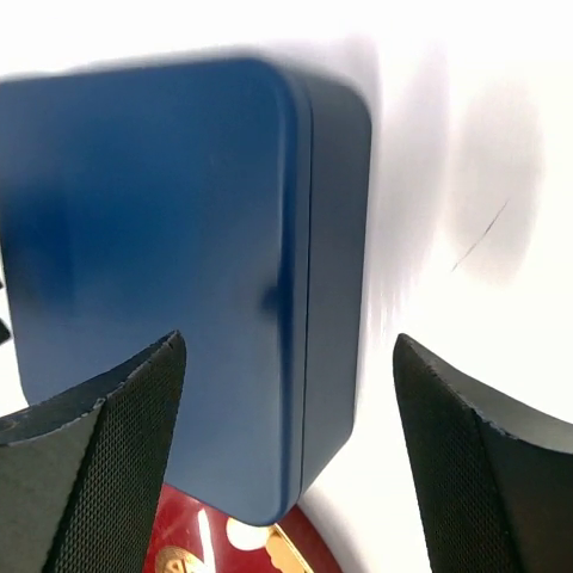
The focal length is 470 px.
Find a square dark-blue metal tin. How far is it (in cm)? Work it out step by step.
Position in the image: (184, 196)
Opposite edges: (170, 63), (215, 506)
Size in pixels = sqrt((215 - 170)^2 + (506 - 63)^2) = 445 px
Actual size: about 17.7 cm
Depth = focal length * actual size / size in pixels = 470 * 17.7 / 445 = 18.7 cm
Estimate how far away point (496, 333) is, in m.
0.187
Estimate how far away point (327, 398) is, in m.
0.197
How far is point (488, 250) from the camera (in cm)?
18.2
